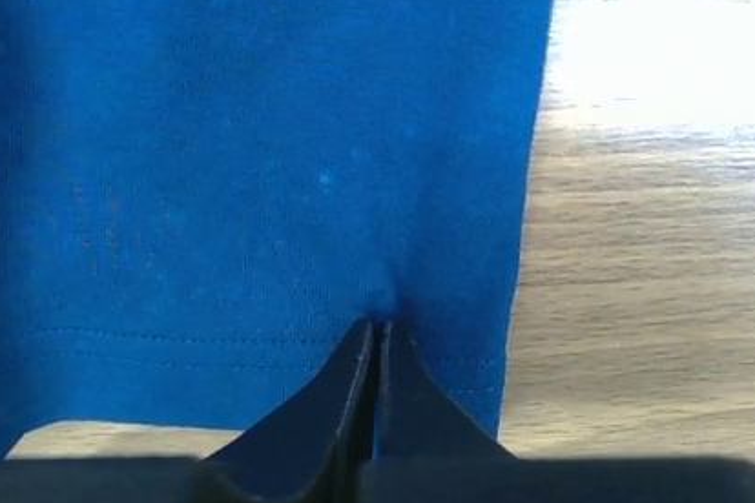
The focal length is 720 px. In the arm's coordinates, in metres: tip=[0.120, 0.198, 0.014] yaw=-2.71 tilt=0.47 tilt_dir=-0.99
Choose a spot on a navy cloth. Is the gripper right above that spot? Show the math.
Navy cloth: at (181, 71)
Going straight down, the gripper lands at: (380, 330)
Error right in the picture ≈ -0.034 m
Error up in the picture ≈ 0.054 m
Picture right, in the arm's axes = (cos(yaw), sin(yaw)) = (cos(-2.71), sin(-2.71)) = (-0.908, -0.418)
Picture up, in the arm's axes = (-sin(yaw), cos(yaw)) = (0.418, -0.908)
Move = error right * picture right + error up * picture up = -0.034 * (-0.908, -0.418) + 0.054 * (0.418, -0.908) = (0.053, -0.035) m
Goal = tip + move = (0.120, 0.198) + (0.053, -0.035) = (0.173, 0.163) m
Distance to move = sqrt(0.053^2 + (-0.035)^2) = 0.064 m
Lined up (within 0.02 m)? 0.064 >= 0.02, so no
